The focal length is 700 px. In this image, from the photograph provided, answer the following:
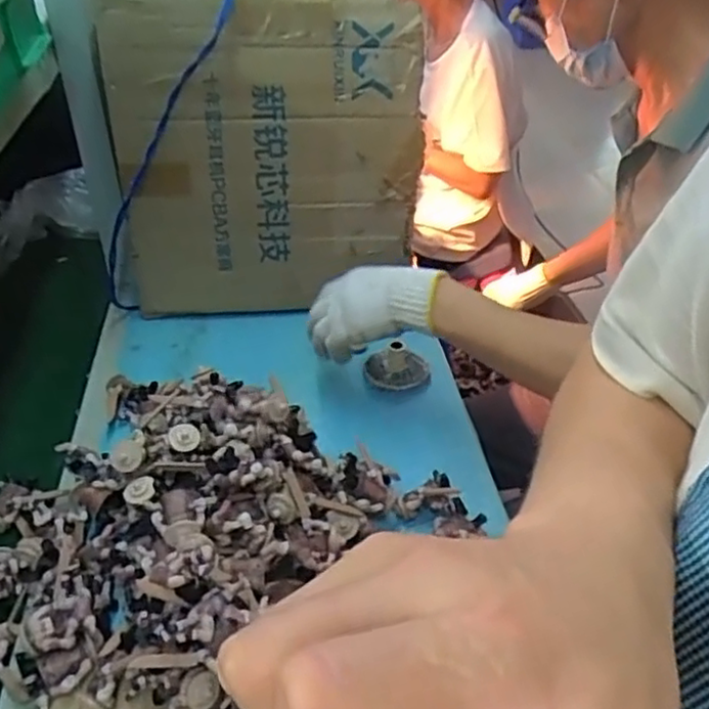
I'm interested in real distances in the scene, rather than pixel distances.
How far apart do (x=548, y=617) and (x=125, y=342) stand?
0.842m

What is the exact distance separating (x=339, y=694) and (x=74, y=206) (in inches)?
42.26

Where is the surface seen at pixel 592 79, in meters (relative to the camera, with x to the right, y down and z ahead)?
(0.275, -0.318, 0.804)

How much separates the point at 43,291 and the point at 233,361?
0.369m

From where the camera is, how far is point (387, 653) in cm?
14.0

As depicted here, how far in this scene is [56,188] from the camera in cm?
104.3

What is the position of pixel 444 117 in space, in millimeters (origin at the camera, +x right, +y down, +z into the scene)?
(178, -470, 1381)

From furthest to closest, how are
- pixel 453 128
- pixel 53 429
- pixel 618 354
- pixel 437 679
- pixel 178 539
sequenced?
pixel 453 128 → pixel 53 429 → pixel 178 539 → pixel 618 354 → pixel 437 679

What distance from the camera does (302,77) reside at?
2.712 feet

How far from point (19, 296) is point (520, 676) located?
1076mm

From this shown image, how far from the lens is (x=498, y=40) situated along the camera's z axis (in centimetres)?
129.2

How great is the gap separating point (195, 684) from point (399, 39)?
0.705m

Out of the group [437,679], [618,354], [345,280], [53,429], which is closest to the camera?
[437,679]

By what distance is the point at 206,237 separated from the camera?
898mm

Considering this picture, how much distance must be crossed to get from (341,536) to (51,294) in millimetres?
706

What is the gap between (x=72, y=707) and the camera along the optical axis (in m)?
0.545

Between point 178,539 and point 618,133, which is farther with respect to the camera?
point 618,133

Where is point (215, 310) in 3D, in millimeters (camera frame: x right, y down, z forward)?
(-192, -61, 971)

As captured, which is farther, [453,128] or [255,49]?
[453,128]

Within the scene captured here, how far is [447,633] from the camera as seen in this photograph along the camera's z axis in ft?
0.475

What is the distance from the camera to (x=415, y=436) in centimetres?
77.6

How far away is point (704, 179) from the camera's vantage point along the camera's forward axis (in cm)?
29.1

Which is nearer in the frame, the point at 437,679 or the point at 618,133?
the point at 437,679
